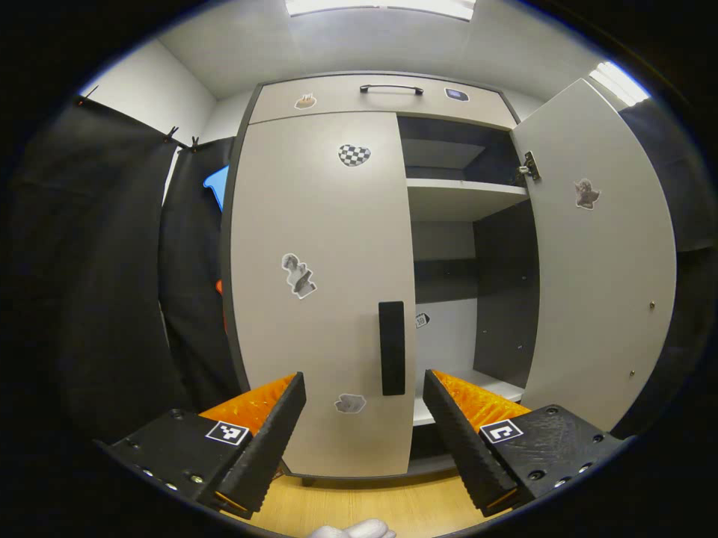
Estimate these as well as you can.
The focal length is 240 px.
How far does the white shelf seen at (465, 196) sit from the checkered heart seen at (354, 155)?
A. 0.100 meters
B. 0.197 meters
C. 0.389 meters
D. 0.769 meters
B. 0.197 meters
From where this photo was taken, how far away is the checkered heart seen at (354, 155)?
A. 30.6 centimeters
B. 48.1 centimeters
A. 30.6 centimeters
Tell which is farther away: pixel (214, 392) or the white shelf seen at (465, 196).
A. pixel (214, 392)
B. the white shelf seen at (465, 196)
A. pixel (214, 392)
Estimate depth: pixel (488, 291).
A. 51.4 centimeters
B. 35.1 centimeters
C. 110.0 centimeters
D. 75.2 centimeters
A. 51.4 centimeters
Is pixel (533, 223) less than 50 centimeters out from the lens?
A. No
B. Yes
B. Yes
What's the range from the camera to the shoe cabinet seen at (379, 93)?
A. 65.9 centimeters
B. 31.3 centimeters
B. 31.3 centimeters
